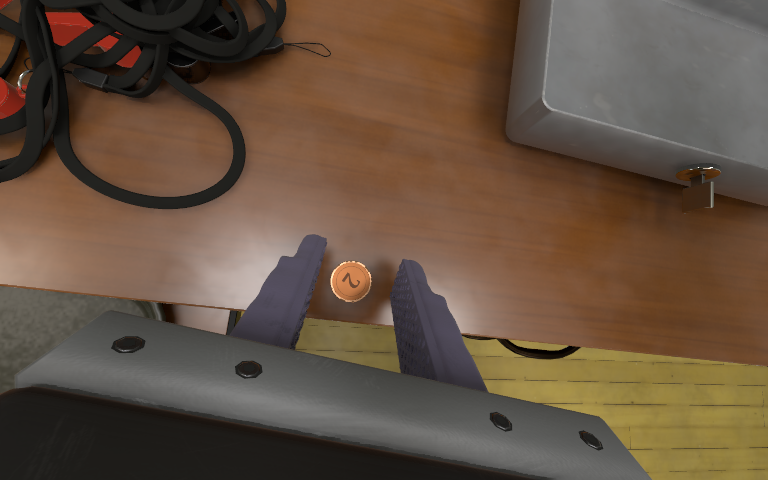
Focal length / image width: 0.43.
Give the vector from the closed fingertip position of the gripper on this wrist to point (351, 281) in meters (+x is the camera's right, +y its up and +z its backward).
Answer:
(-0.006, -0.009, -0.019)

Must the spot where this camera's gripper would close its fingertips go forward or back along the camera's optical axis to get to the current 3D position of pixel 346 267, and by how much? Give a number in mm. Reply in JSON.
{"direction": "forward", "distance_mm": 20}

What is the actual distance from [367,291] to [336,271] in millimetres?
22

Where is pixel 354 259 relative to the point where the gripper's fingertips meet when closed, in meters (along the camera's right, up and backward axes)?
(-0.005, 0.003, -0.024)

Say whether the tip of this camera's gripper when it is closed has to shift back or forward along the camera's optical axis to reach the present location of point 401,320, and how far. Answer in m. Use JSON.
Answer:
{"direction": "back", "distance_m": 0.036}

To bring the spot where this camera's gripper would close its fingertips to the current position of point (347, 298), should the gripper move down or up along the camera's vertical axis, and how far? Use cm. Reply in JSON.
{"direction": "down", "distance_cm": 1.9}

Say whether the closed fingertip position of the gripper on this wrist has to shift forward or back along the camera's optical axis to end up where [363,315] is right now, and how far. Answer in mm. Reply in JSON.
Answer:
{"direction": "forward", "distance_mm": 20}

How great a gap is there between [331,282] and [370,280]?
0.023 metres

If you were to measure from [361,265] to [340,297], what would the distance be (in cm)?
2.2

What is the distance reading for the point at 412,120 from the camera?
0.228m

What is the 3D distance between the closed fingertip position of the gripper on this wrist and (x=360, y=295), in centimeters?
2.6

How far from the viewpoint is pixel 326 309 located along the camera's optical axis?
0.201 m

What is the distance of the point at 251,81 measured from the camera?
212 millimetres

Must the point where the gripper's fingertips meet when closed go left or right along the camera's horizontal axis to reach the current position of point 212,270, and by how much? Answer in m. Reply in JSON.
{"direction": "left", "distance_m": 0.083}

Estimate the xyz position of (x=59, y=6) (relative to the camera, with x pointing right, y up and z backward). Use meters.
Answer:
(-0.157, 0.113, -0.167)

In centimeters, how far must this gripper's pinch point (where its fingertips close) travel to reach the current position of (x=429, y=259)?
5.2

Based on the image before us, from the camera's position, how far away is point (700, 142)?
263mm

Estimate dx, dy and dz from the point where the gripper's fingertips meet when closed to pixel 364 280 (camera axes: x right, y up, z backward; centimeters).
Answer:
(0.2, -0.9, -2.1)

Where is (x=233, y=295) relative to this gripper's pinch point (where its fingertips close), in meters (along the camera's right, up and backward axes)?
(-0.071, -0.016, -0.009)

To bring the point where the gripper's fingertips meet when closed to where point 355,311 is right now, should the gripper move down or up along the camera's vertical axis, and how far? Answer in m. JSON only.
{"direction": "down", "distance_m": 0.027}
